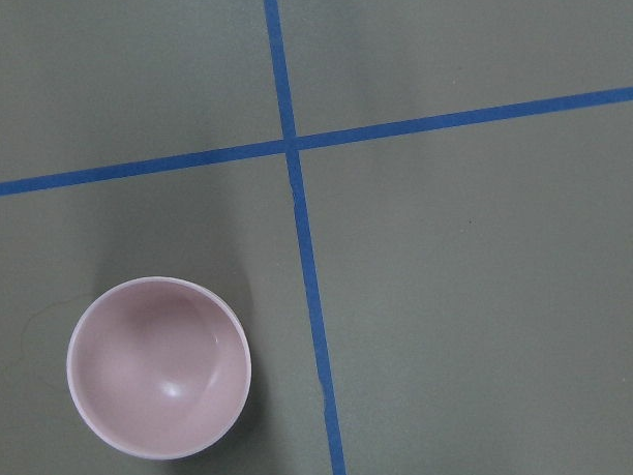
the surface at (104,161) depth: 0.361 m.
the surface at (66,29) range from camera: 0.356 m.
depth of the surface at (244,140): 0.361 m.
